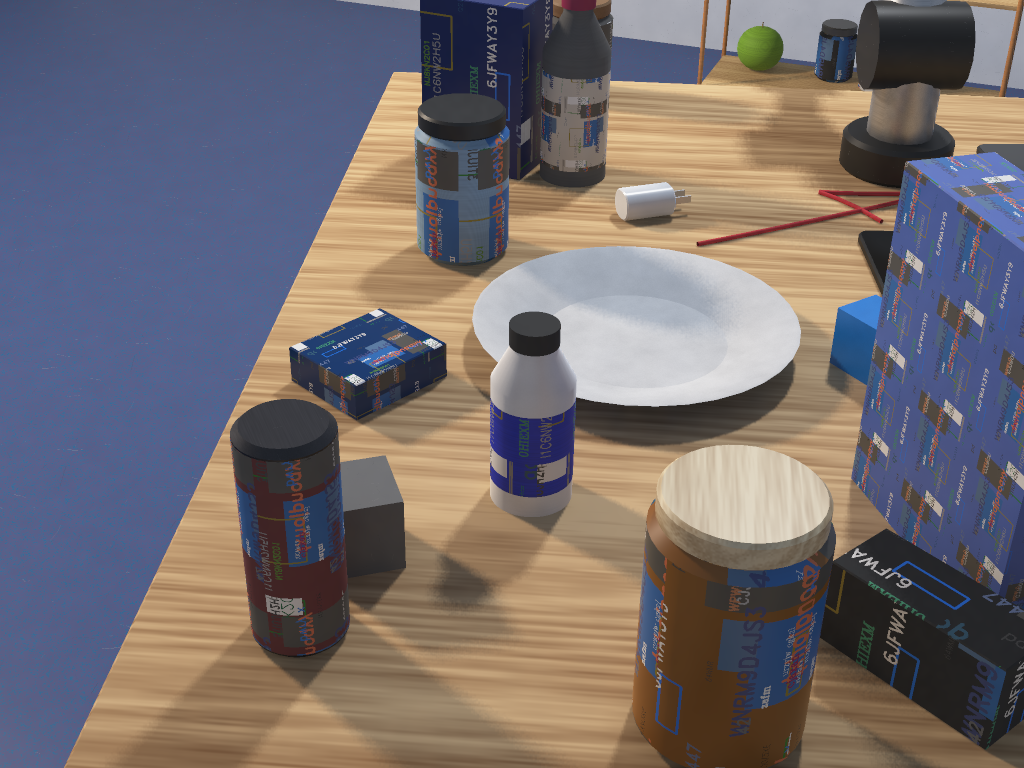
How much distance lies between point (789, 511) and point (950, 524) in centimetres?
20.0

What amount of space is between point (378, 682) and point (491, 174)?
490 millimetres

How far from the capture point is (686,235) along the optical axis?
3.899 ft

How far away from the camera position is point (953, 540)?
779mm

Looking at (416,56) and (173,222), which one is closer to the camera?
(173,222)

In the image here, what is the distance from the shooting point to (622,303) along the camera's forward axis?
3.528 ft

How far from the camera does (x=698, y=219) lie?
121.6cm

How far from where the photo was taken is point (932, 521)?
0.798 m

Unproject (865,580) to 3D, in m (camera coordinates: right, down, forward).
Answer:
(0.182, 0.101, 0.720)

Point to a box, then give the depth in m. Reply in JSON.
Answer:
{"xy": [368, 363], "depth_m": 0.947}

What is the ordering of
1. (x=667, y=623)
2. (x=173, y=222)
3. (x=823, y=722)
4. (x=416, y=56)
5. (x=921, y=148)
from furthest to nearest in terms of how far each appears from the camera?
1. (x=416, y=56)
2. (x=173, y=222)
3. (x=921, y=148)
4. (x=823, y=722)
5. (x=667, y=623)

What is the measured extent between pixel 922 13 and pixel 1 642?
1384mm

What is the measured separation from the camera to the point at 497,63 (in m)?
1.234

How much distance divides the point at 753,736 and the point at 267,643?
0.257 metres

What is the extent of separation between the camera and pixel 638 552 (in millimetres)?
822

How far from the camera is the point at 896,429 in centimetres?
82.4

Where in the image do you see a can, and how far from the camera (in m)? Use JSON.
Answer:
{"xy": [291, 525], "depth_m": 0.692}

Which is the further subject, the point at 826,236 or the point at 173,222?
the point at 173,222

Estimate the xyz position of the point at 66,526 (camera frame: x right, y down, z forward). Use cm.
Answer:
(-65.9, 21.1, 207.0)
